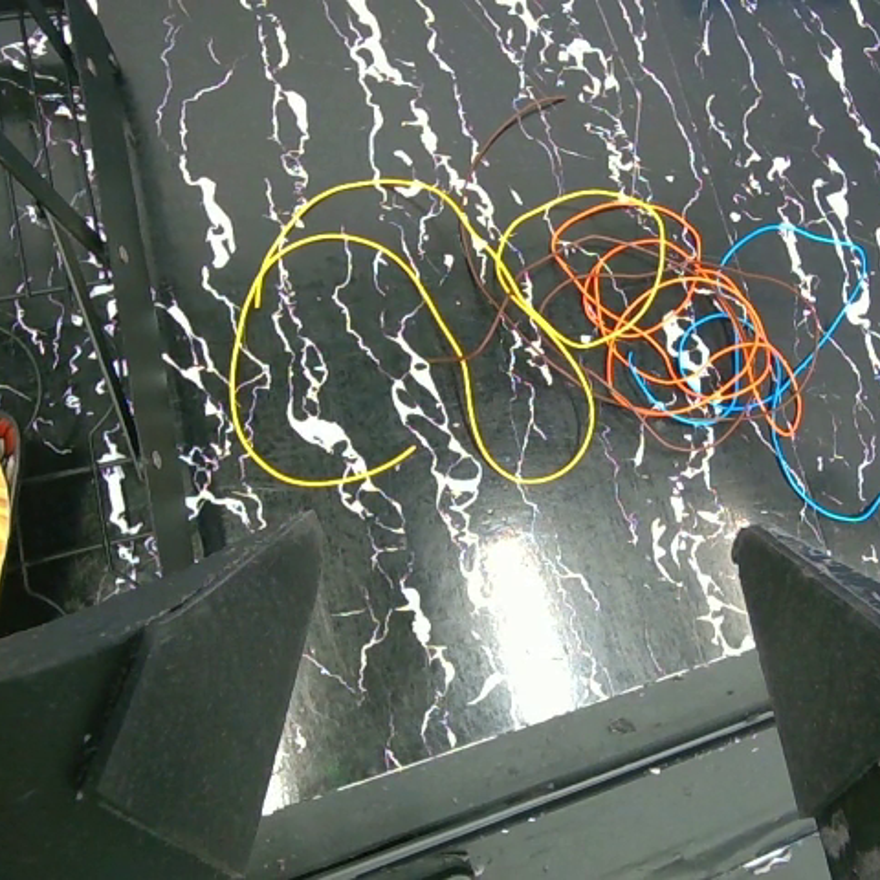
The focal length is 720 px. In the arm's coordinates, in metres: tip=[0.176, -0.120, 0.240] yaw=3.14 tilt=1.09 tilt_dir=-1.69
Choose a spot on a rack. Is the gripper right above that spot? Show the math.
Rack: at (57, 334)
Going straight down, the gripper lands at: (438, 575)
Error right in the picture ≈ -0.194 m
Error up in the picture ≈ 0.115 m
Picture right, in the arm's axes = (cos(yaw), sin(yaw)) = (cos(3.14), sin(3.14)) = (-1.000, 0.002)
Picture up, in the arm's axes = (-sin(yaw), cos(yaw)) = (-0.002, -1.000)
Move = error right × picture right + error up × picture up = -0.194 × (-1.000, 0.002) + 0.115 × (-0.002, -1.000) = (0.194, -0.115) m
Target = tip + move = (0.176, -0.120) + (0.194, -0.115) = (0.370, -0.235) m
Distance to move = √(0.194² + (-0.115)²) = 0.226 m
Lined up (within 0.02 m)? 0.226 ≥ 0.02, so no
